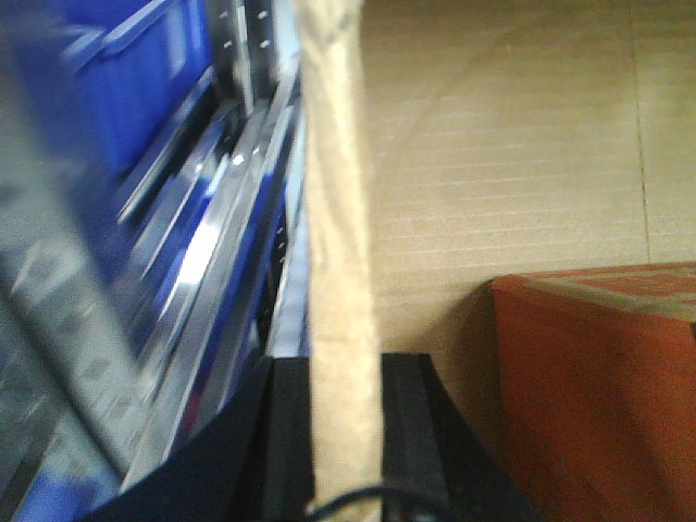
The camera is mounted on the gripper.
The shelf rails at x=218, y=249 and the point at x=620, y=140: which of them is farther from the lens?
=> the shelf rails at x=218, y=249
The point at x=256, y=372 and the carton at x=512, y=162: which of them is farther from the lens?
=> the carton at x=512, y=162
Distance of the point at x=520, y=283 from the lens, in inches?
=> 9.0 inches
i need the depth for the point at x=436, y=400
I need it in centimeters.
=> 9.0 centimeters
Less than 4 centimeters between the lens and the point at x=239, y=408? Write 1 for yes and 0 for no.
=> 0
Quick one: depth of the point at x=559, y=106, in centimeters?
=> 25.8 centimeters
